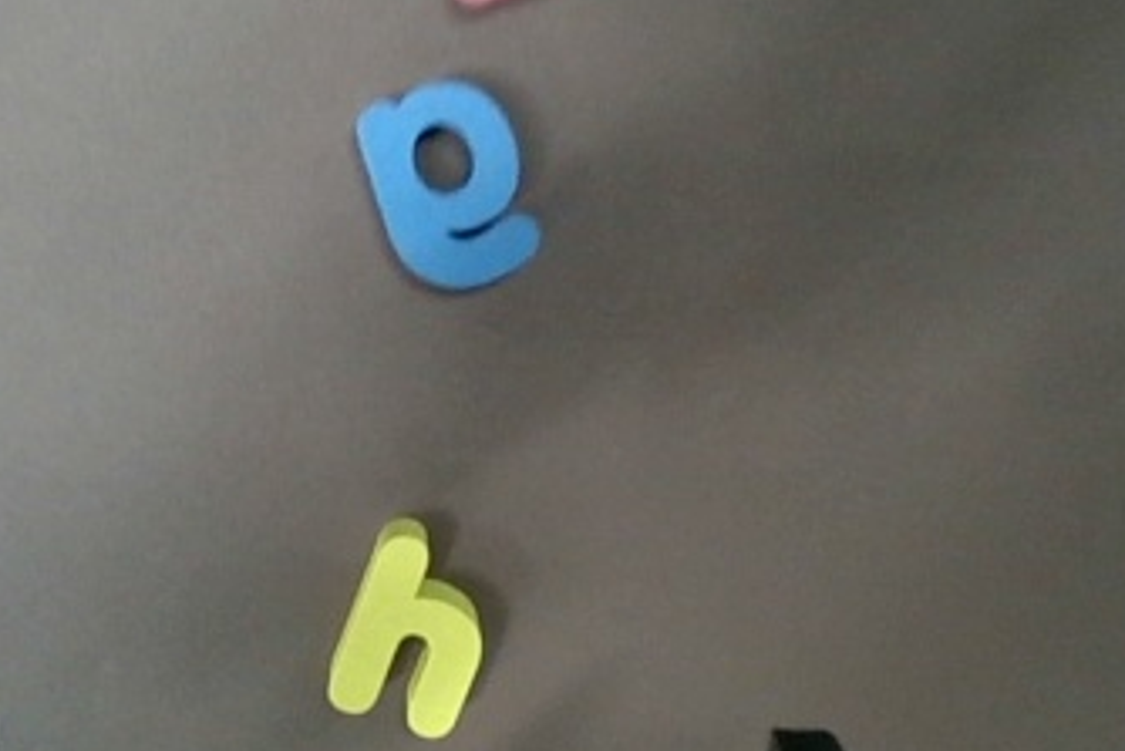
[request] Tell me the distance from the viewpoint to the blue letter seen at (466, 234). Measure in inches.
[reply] 8.4 inches
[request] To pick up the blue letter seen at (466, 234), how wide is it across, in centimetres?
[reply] 2.3 centimetres
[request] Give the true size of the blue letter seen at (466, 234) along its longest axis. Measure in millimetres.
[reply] 33 millimetres
